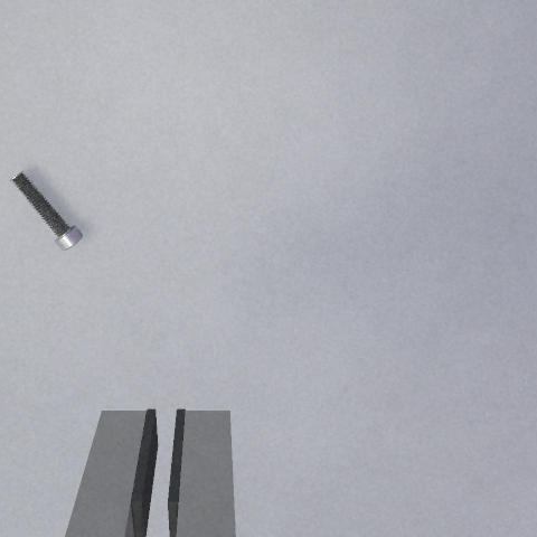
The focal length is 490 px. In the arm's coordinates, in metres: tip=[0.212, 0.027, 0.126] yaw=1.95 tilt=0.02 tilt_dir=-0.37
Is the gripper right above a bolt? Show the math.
Bolt: pixel (48, 214)
Spot straight below the gripper: (184, 294)
Offset right in the image ~ -0.038 m
Offset up in the image ~ 0.029 m
Image right, in the arm's axes = (cos(yaw), sin(yaw)) = (cos(1.95), sin(1.95)) = (-0.370, 0.929)
Image up, in the arm's axes = (-sin(yaw), cos(yaw)) = (-0.929, -0.370)
Move = offset right * image right + offset up * image up = -0.038 * (-0.370, 0.929) + 0.029 * (-0.929, -0.370) = (-0.013, -0.046) m
Goal = tip + move = (0.212, 0.027) + (-0.013, -0.046) = (0.199, -0.019) m
Distance to move = sqrt((-0.013)**2 + (-0.046)**2) = 0.048 m
Lined up (within 0.02 m)? 0.048 >= 0.02, so no
